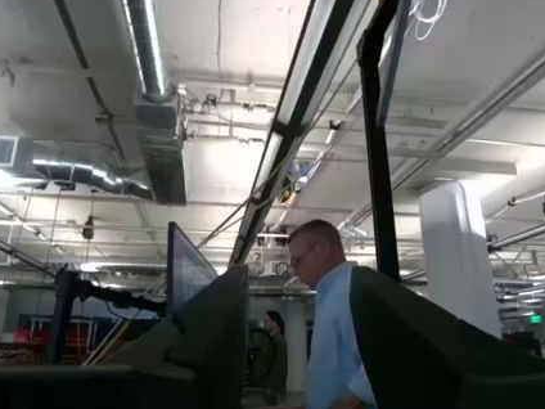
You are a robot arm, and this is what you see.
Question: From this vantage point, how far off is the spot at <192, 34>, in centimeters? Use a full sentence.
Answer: Seen from the camera, the spot at <192, 34> lies at a depth of 210.1 cm.

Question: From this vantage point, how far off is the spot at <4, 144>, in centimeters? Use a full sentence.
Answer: Seen from the camera, the spot at <4, 144> lies at a depth of 261.7 cm.

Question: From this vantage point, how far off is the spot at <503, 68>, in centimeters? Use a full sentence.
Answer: Seen from the camera, the spot at <503, 68> lies at a depth of 240.5 cm.

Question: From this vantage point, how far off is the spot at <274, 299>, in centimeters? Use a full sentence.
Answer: Seen from the camera, the spot at <274, 299> lies at a depth of 441.2 cm.

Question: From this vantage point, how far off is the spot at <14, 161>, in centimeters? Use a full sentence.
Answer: Seen from the camera, the spot at <14, 161> lies at a depth of 258.6 cm.

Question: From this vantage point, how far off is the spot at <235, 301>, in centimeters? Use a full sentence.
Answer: Seen from the camera, the spot at <235, 301> lies at a depth of 8.3 cm.

